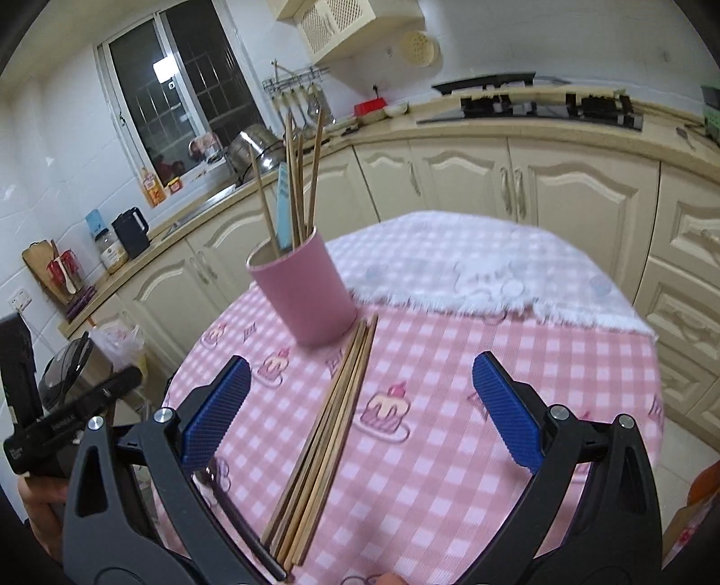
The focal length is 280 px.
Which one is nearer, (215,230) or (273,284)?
(273,284)

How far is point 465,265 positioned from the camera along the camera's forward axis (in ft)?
1.030

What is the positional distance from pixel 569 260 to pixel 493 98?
2.304 ft

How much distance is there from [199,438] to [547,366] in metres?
0.233

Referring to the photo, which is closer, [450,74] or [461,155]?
[461,155]

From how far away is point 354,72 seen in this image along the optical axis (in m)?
1.611

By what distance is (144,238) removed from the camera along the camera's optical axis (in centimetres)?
108.1

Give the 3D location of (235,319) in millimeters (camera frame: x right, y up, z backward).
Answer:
(-202, -67, -406)

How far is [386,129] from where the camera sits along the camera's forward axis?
1082 mm

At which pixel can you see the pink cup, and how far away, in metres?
[306, 293], 0.264 metres

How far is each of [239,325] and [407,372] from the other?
0.275 m

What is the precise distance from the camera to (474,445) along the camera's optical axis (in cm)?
15.9

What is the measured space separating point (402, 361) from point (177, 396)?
31.1 centimetres

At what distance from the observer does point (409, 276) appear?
340mm

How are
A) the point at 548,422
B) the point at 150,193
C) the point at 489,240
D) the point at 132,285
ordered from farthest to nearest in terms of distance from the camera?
1. the point at 150,193
2. the point at 132,285
3. the point at 489,240
4. the point at 548,422

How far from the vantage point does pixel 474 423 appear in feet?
0.566

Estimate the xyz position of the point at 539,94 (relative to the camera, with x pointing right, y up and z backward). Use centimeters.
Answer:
(49.5, 51.0, -53.1)

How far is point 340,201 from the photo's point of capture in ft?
4.329
